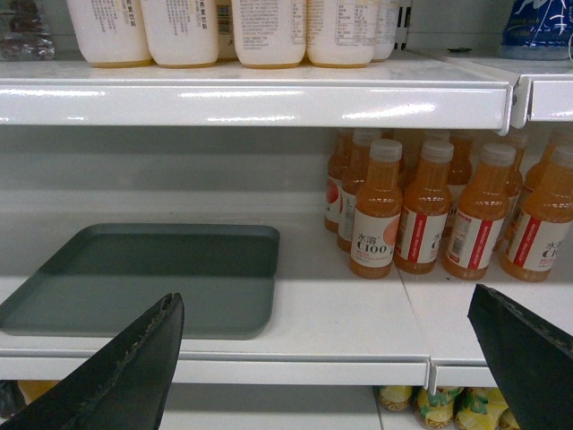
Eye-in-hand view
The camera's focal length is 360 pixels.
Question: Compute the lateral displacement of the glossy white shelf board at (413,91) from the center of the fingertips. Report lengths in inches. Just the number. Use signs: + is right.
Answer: 3.0

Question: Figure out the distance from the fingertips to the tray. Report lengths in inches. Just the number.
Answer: 16.0

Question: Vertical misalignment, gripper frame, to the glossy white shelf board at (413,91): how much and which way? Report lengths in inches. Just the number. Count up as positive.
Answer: 0.8

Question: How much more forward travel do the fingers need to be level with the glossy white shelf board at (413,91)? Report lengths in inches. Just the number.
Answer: 7.9

